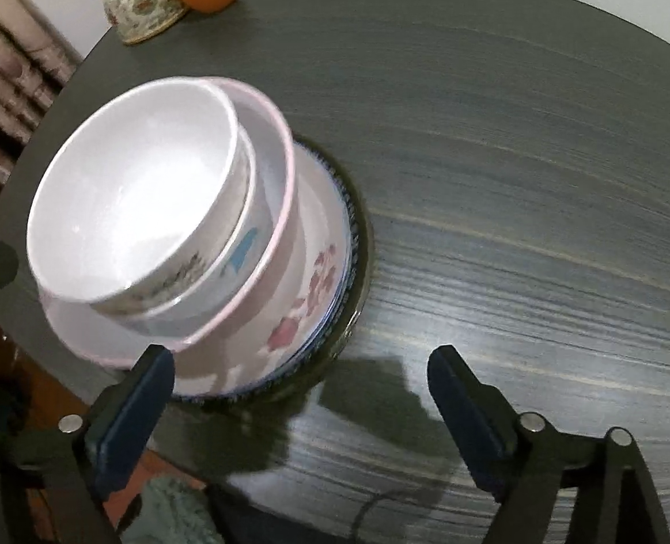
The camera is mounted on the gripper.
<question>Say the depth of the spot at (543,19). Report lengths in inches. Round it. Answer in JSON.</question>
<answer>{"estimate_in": 11}</answer>
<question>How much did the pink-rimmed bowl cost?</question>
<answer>Can't tell from the photo</answer>
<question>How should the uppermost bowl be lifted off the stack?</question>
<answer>Grip its rim gently and lift slowly</answer>
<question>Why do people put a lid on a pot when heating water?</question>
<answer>It traps heat, so water boils faster</answer>
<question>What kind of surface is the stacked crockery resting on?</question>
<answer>A dark table with a wood-grain look</answer>
